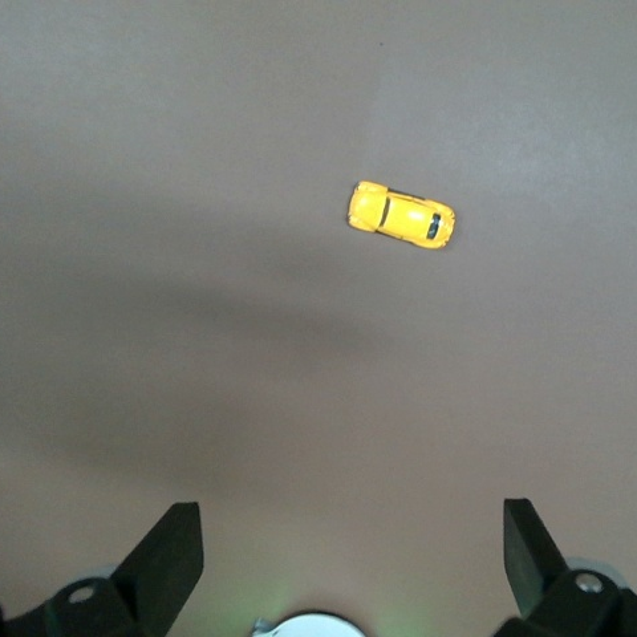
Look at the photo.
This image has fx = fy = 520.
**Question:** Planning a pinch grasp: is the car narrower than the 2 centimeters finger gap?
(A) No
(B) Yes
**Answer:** A

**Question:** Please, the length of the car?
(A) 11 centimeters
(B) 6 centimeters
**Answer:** A

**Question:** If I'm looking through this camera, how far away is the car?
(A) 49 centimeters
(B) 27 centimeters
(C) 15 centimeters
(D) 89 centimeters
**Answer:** A

